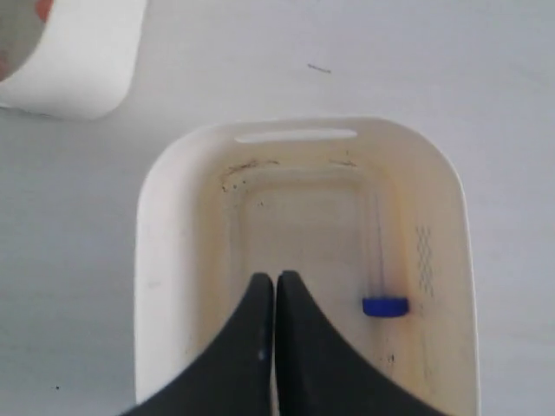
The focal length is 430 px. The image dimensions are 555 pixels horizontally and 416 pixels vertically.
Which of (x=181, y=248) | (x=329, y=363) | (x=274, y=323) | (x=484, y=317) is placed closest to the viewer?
(x=329, y=363)

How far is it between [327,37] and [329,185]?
0.433ft

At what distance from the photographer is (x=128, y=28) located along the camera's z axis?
36.3 cm

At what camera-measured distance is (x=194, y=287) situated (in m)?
0.328

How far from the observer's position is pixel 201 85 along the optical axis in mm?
394

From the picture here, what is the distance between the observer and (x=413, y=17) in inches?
14.80

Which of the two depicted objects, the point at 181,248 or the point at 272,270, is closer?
the point at 181,248

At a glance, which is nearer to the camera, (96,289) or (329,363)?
(329,363)

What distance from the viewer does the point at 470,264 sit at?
219 millimetres

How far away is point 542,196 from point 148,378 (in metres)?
0.330

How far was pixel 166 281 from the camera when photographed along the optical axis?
0.900 feet

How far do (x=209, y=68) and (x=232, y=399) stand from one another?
36.5cm

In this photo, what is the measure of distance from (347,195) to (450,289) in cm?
13.8

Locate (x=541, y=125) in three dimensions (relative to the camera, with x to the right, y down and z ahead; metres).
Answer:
(0.221, -0.054, 0.360)

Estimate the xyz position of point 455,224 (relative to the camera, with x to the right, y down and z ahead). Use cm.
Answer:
(9.8, 1.9, 23.4)

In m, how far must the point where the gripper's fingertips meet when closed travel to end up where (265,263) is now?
0.259

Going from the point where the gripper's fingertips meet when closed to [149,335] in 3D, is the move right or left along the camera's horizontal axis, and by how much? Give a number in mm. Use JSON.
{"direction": "left", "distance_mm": 74}

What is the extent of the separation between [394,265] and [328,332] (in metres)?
0.286

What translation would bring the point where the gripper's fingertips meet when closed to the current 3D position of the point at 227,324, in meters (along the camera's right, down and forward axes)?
(-0.009, -0.004, -0.032)

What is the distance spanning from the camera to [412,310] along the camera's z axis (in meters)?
0.333

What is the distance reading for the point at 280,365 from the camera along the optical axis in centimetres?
9.6

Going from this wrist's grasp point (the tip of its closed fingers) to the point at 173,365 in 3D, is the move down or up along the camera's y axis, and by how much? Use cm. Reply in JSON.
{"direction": "down", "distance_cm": 8.3}

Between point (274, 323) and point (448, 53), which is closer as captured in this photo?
point (274, 323)

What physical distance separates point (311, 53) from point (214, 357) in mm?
346

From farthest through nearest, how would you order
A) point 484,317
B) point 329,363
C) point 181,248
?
point 484,317
point 181,248
point 329,363

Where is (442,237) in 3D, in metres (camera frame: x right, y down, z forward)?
(0.100, 0.028, 0.258)

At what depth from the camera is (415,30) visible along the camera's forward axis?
375 mm
